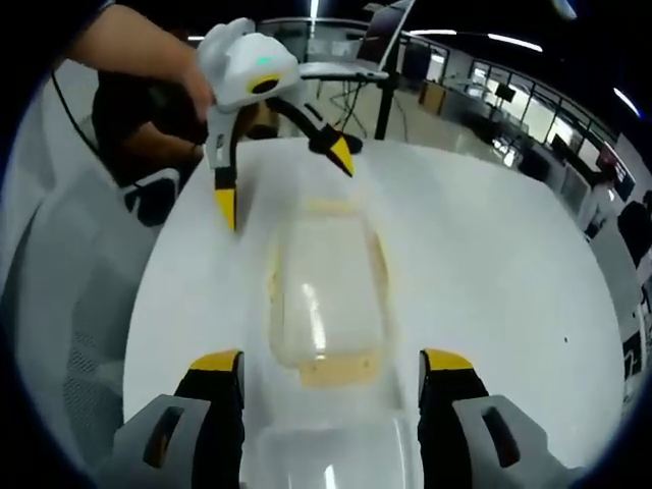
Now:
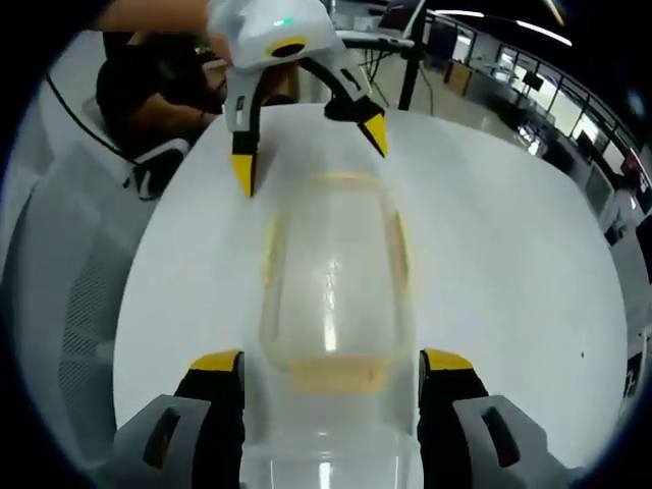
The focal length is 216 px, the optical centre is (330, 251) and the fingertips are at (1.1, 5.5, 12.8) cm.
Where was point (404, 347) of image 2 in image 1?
[392, 340]
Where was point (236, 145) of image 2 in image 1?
[218, 180]
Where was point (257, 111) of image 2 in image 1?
[234, 148]
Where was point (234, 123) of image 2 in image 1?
[215, 160]
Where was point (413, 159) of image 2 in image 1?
[388, 184]
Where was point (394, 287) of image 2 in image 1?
[378, 295]
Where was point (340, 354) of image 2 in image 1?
[337, 349]
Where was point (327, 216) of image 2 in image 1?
[315, 241]
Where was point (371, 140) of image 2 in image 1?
[340, 165]
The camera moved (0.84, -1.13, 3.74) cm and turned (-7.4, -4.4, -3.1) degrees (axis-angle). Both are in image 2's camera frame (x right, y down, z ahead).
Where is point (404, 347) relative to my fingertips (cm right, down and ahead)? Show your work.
Same point in image 1: (392, 340)
Lens distortion: noticeable, but triangulation still works here
Without the rotation = (392, 340) rotated by (7.4, 4.4, 3.1) degrees = (403, 314)
Parallax in y = 314 - 347 = -33 px
Pixels from centre = 314 - 251 = 63 px
Depth = (focal length · move down - pixels from centre · move ahead) / parallax = (216 · (-1.13) - 63 · 3.74) / (-33) = (-244.08 - 235.62) / (-33) = -479.7 / (-33) = 14.5 cm
Right of the camera ≈ 5.7 cm
Down from the camera ≈ 7.4 cm
Offset = (right, down, depth) - fingertips = (5.7, 7.4, 14.5) - (1.1, 5.5, 12.8) = (4.6, 1.9, 1.7) cm
If I closed now, would that point be between the fingertips? no
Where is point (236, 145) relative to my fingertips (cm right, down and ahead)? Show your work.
Same point in image 1: (218, 180)
Lens distortion: too large to triangulate
Estimated depth ≈ 16.7 cm
Right of the camera ≈ -8.6 cm
Down from the camera ≈ -9.7 cm
Offset = (right, down, depth) - fingertips = (-8.6, -9.7, 16.7) - (1.1, 5.5, 12.8) = (-9.7, -15.2, 3.9) cm
If I closed now, would that point be between the fingertips? no
